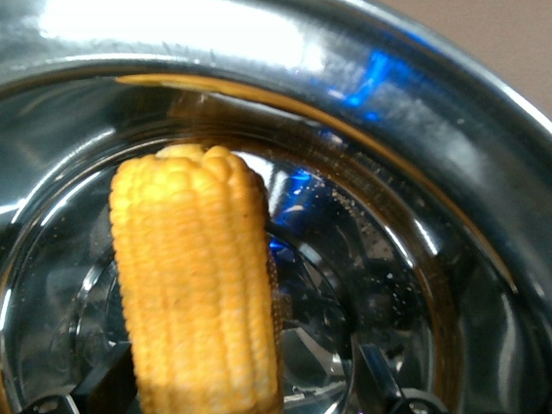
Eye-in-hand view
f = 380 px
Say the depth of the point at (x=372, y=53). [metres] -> 0.080 metres.
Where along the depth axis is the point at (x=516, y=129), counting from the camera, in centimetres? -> 8.1 centimetres.
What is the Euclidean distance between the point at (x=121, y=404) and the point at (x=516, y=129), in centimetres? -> 14.8 centimetres.
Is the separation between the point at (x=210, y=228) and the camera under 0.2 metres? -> Yep.
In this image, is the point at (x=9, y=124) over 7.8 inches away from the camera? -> Nope.
